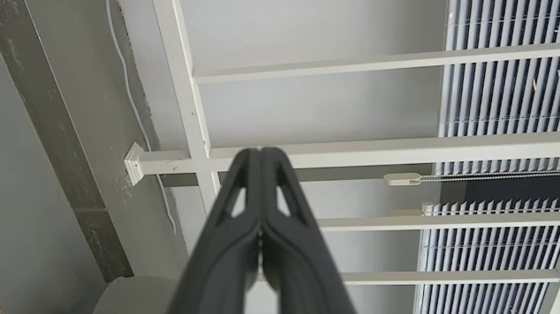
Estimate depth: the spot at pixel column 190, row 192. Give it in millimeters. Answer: 1212 mm
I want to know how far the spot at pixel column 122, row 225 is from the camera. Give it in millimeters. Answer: 881 mm
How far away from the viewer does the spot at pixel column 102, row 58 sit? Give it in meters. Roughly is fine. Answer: 0.82 m
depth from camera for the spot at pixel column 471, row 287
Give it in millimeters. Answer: 1140 mm
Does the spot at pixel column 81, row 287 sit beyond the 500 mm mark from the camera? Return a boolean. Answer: True
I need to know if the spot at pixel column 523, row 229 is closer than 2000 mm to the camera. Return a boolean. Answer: True
